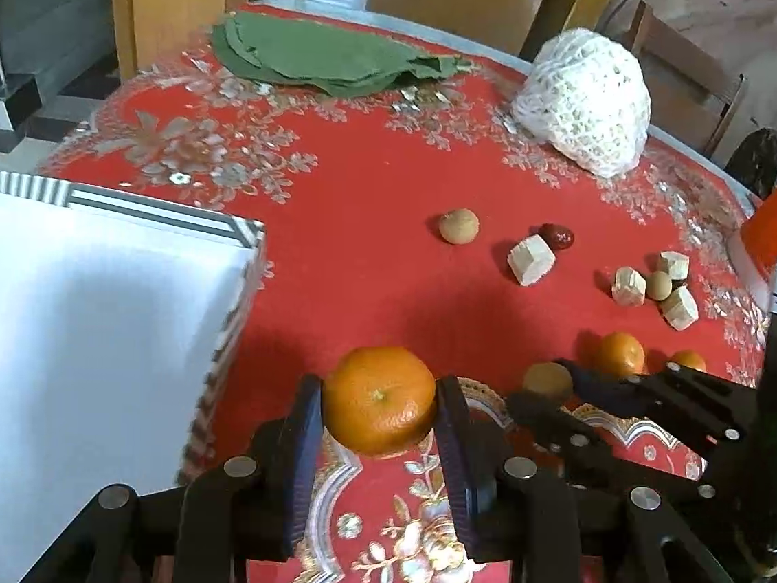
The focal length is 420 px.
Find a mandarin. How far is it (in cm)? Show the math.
Position in the image: (379, 400)
Edges: (323, 403), (435, 400)
Apparent size = sqrt((435 - 323)^2 + (403 - 400)^2) = 112 px
Actual size: about 3.0 cm
Depth = focal length * actual size / apparent size = 420 * 3.0 / 112 = 11.2 cm
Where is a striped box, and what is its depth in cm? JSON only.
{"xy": [39, 321], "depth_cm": 17.6}
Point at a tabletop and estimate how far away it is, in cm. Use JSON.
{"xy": [369, 197], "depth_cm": 28.4}
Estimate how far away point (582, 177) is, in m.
0.37
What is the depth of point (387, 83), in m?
0.35
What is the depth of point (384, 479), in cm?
18.2
